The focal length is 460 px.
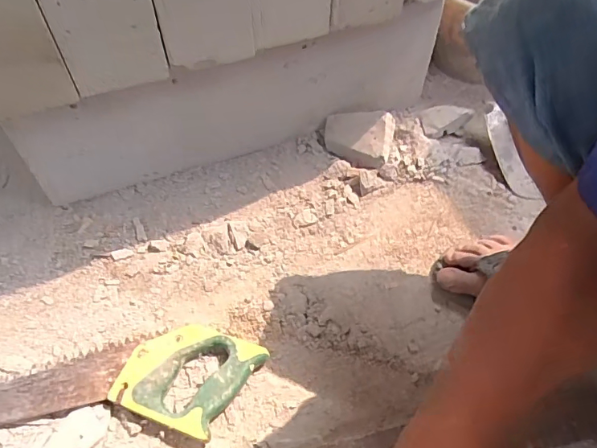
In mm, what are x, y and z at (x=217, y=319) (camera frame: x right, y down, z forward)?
(-100, 118, 569)

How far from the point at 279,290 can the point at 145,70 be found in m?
0.300

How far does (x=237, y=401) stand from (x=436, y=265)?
0.301 meters

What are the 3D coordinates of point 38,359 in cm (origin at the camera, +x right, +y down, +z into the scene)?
(-30.1, 15.8, 53.5)

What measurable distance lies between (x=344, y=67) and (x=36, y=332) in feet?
1.730

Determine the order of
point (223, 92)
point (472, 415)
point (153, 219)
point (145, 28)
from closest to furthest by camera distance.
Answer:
point (472, 415) < point (145, 28) < point (223, 92) < point (153, 219)

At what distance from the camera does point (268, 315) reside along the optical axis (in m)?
0.565

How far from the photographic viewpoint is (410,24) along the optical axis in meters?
0.631

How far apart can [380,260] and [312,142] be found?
22.9cm

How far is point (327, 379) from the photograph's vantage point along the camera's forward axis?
529 mm

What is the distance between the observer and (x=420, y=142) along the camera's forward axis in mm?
695

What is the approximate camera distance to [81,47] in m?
0.456

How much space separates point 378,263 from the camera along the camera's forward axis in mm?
615

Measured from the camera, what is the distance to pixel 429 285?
59.0 centimetres

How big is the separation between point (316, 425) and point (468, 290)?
0.242 meters

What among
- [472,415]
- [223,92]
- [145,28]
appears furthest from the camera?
[223,92]

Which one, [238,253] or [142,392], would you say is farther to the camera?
[238,253]

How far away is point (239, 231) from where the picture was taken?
24.69 inches

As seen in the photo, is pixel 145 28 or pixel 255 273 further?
pixel 255 273

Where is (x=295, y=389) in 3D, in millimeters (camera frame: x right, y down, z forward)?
(-4, 185, 520)

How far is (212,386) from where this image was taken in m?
0.495

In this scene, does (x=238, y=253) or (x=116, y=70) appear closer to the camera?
(x=116, y=70)

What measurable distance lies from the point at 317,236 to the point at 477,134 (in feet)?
1.083
